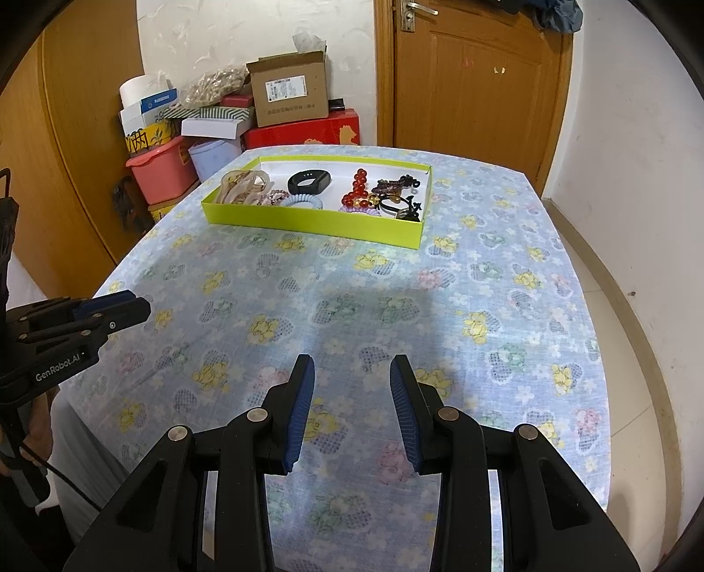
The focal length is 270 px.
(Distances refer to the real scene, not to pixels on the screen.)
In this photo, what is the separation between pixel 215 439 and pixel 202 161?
3.060 ft

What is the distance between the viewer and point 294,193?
341 mm

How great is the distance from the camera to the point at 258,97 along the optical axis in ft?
2.22

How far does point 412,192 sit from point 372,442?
1.010 ft

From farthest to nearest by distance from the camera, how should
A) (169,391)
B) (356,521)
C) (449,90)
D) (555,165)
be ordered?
(555,165) > (449,90) > (169,391) > (356,521)

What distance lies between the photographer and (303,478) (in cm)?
13.6

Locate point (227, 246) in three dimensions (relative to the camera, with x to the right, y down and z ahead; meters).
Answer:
(-0.141, -0.056, 0.285)

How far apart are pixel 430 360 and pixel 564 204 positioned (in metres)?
1.47

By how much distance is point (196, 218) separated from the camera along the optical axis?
0.34 metres

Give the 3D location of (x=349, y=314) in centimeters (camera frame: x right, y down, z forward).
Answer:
(-0.1, 1.5, 21.7)

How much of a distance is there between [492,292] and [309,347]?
6.57 inches

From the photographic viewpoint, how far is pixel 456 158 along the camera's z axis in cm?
43.3

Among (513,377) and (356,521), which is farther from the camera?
(513,377)

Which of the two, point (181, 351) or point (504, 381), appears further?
point (181, 351)

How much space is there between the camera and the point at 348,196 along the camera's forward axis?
12.13 inches

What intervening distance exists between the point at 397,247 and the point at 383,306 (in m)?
0.08

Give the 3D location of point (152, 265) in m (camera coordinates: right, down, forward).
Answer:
(-0.252, -0.039, 0.277)

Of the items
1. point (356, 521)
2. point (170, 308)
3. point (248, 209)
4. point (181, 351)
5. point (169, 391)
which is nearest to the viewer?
point (356, 521)

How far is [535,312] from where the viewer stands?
8.07 inches

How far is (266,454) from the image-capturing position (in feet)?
0.21

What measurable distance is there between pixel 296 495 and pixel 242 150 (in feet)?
3.18

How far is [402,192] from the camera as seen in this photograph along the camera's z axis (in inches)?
13.42

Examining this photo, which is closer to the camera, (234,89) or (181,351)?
(181,351)
